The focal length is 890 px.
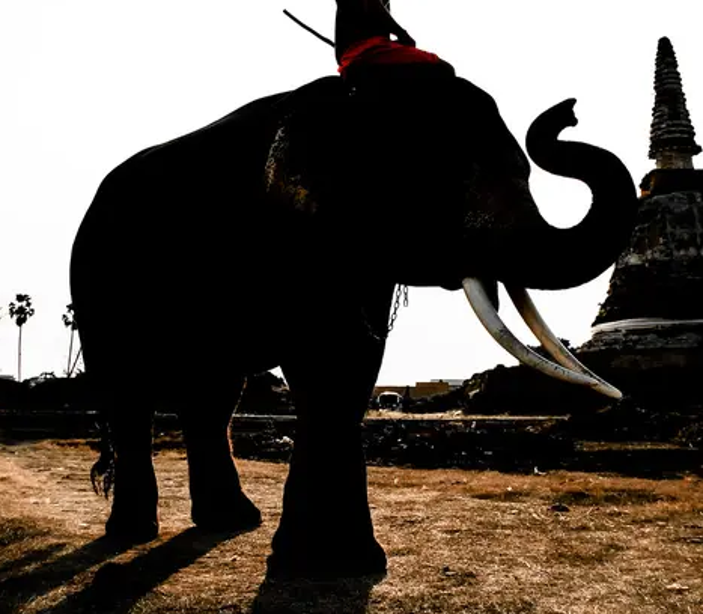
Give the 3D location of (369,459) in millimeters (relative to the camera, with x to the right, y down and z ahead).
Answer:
(249, 2075, 12122)

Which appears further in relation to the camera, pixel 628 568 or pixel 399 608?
pixel 628 568

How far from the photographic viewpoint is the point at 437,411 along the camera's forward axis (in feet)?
98.8

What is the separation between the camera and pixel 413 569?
14.5 ft

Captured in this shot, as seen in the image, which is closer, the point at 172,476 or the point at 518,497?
the point at 518,497

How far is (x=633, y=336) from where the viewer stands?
2553 centimetres

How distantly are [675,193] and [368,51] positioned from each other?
24.6 meters

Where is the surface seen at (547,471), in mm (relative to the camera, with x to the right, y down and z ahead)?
(2273, 1911, 10299)

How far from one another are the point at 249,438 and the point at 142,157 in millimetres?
8746

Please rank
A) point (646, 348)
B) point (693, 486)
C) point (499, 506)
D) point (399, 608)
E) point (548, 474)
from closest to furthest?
point (399, 608) → point (499, 506) → point (693, 486) → point (548, 474) → point (646, 348)

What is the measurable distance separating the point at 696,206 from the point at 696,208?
2.3 inches

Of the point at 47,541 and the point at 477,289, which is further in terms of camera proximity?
the point at 47,541

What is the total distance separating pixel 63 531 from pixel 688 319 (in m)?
23.1

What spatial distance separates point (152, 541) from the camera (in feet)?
17.8

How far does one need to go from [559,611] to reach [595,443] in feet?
37.0

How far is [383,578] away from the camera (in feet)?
13.9

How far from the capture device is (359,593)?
3.93 m

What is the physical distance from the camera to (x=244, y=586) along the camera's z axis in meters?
4.09

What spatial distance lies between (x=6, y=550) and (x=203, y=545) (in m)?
1.06

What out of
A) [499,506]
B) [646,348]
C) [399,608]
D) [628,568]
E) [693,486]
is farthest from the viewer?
[646,348]

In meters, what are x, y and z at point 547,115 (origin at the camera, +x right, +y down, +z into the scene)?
(0.99, -0.97, 4.45)

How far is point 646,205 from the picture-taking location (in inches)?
1083

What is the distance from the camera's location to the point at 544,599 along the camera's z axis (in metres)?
3.78
